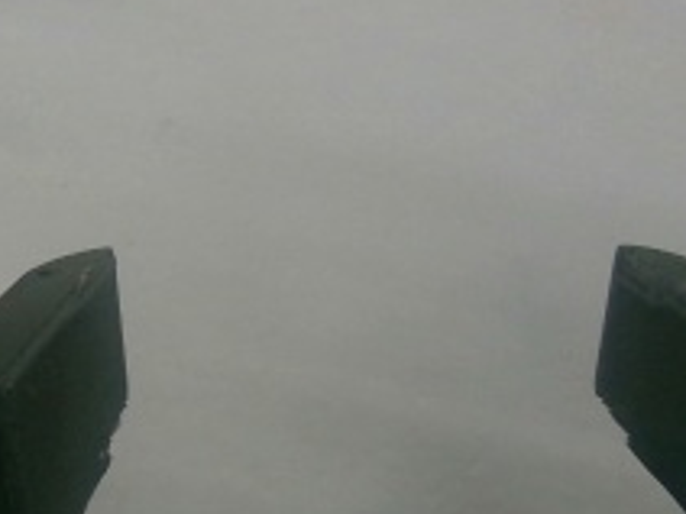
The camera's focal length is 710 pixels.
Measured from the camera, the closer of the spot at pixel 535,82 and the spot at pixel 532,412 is the spot at pixel 532,412.
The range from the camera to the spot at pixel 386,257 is 0.157 m.
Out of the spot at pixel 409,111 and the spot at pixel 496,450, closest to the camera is the spot at pixel 496,450.
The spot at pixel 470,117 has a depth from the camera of 0.180 m.
